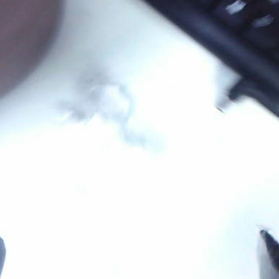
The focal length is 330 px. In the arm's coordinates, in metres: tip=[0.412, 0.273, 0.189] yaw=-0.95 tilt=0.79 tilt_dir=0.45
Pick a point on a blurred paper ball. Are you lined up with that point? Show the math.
Blurred paper ball: pixel (106, 105)
Going straight down, the gripper lands at: (117, 208)
Error right in the picture ≈ -0.011 m
Error up in the picture ≈ 0.059 m
Picture right, in the arm's axes = (cos(yaw), sin(yaw)) = (cos(-0.95), sin(-0.95)) = (0.582, -0.813)
Picture up, in the arm's axes = (-sin(yaw), cos(yaw)) = (0.813, 0.582)
Move = error right * picture right + error up * picture up = -0.011 * (0.582, -0.813) + 0.059 * (0.813, 0.582) = (0.042, 0.043) m
Target = tip + move = (0.412, 0.273) + (0.042, 0.043) = (0.454, 0.316) m
Length of the move = sqrt(0.042^2 + 0.043^2) = 0.060 m
Lined up (within 0.02 m)? 0.060 >= 0.02, so no
